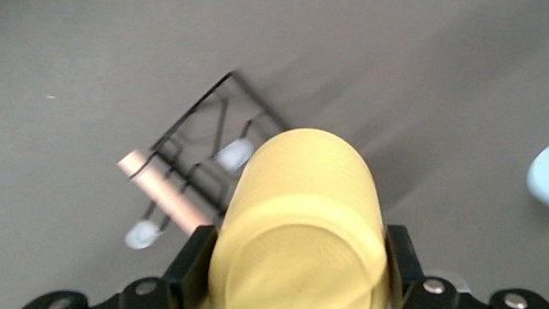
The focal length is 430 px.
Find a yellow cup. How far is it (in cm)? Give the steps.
Pixel: (301, 248)
Edge pixels: (215, 246), (384, 246)
Apparent span = 384 - 215 = 169 px
Real span ≈ 5.3 cm
Depth = focal length × real span / apparent span = 430 × 5.3 / 169 = 13.5 cm
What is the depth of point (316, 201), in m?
0.132
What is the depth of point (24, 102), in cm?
47.6
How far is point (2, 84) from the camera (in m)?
0.470
